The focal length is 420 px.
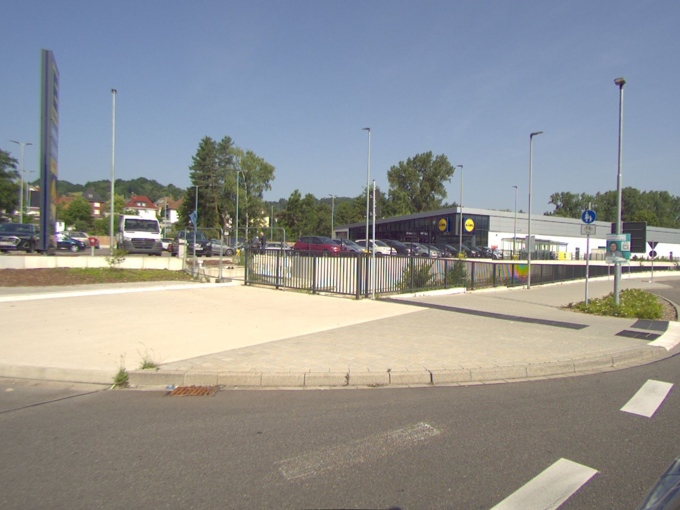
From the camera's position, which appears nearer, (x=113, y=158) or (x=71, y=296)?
(x=71, y=296)

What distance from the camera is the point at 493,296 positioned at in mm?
15150

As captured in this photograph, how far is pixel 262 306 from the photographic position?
33.2 ft

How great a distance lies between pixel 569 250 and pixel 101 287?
59337 millimetres

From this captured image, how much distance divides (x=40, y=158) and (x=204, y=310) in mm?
12703

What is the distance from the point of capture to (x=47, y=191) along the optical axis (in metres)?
17.1

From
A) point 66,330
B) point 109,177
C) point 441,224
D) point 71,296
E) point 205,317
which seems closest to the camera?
point 66,330

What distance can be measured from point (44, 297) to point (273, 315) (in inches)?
249

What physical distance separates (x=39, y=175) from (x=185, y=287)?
8.52 m

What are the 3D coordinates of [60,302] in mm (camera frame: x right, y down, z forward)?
(-6557, 1080, 10072)

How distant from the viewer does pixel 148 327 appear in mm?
7523

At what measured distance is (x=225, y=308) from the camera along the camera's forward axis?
9733mm

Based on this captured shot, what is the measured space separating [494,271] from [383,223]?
180 ft

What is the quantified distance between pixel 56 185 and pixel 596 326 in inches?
838

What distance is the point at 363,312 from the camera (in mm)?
9493

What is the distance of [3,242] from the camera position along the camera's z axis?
19999 mm

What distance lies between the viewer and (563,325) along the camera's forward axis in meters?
8.29

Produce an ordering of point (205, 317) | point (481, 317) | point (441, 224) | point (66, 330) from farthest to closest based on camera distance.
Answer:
point (441, 224) > point (481, 317) > point (205, 317) > point (66, 330)

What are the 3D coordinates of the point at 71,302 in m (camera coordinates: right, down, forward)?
(-6.37, 1.08, 10.19)

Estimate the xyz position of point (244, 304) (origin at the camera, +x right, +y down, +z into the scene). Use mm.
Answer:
(-2317, 1160, 10375)

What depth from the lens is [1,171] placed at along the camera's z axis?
79550mm

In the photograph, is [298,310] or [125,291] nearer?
[298,310]
